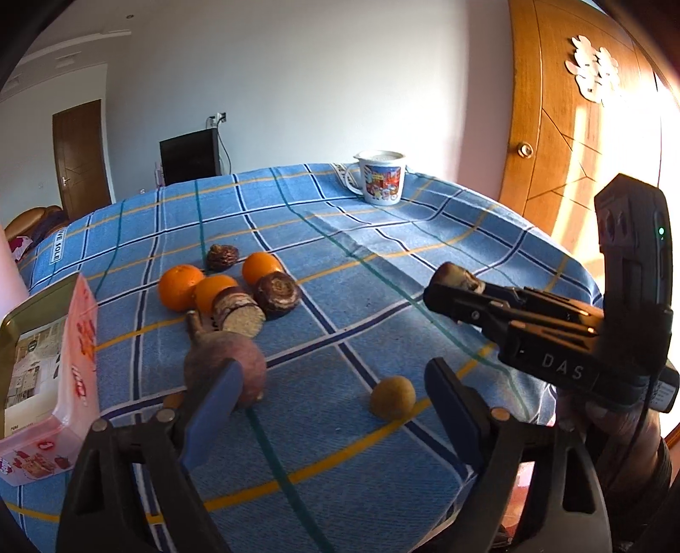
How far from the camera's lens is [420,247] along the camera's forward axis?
0.328 m

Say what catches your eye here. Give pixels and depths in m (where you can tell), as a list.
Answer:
- purple round root (225, 366): 0.093 m
- open pink tin box (51, 374)
- small yellow fruit (392, 397): 0.130 m
- printed mug (380, 176): 0.438 m

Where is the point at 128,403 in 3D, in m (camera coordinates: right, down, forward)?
(-0.140, 0.077, 0.124)

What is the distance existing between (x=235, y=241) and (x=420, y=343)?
0.262m

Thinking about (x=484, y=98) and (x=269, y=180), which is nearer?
(x=269, y=180)

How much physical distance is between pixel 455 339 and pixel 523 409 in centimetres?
8.1

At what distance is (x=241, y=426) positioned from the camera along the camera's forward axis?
0.424 ft

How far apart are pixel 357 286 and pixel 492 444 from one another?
196 millimetres

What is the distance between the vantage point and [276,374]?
162 millimetres

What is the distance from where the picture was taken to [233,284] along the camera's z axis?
0.658ft

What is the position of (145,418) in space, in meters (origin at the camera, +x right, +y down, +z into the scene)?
(-0.120, 0.081, 0.119)

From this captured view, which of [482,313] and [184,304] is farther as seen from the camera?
[184,304]

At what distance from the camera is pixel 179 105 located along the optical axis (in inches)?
57.36

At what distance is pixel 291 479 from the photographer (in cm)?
10.5

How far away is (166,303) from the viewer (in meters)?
0.195

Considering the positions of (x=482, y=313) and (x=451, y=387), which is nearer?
(x=451, y=387)

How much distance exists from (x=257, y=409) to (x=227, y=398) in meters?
0.060

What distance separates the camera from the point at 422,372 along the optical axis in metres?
0.166
